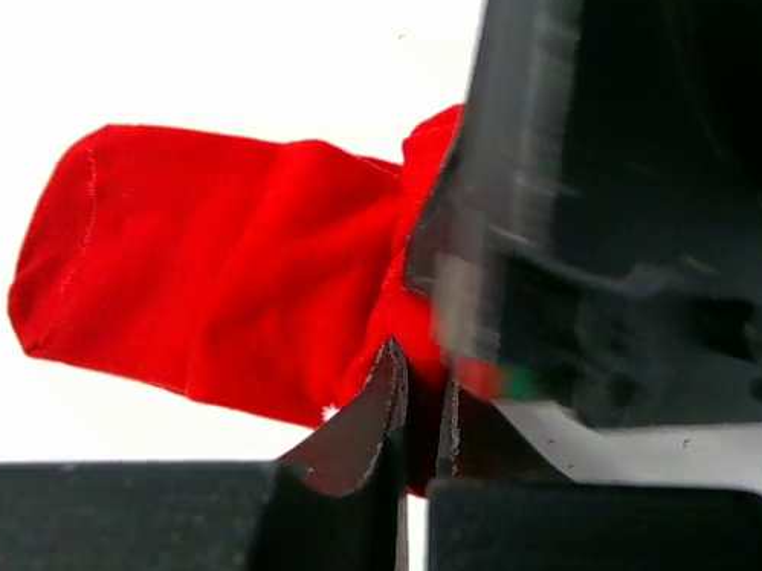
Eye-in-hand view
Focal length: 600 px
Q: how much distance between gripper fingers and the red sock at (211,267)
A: 7.7 cm in a straight line.
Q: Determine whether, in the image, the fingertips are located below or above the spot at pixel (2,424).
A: The fingertips appear above the spot at pixel (2,424) in the image.
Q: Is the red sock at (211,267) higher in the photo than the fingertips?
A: Yes.
